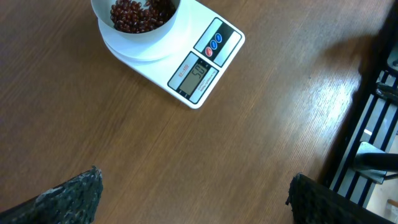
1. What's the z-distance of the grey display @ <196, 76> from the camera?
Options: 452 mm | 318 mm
318 mm
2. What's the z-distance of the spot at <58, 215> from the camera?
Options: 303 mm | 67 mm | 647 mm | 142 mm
67 mm
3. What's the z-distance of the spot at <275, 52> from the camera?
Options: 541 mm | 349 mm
349 mm
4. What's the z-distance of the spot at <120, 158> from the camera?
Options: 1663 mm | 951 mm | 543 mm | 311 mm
311 mm
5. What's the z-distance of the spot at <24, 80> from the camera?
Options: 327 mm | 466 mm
327 mm
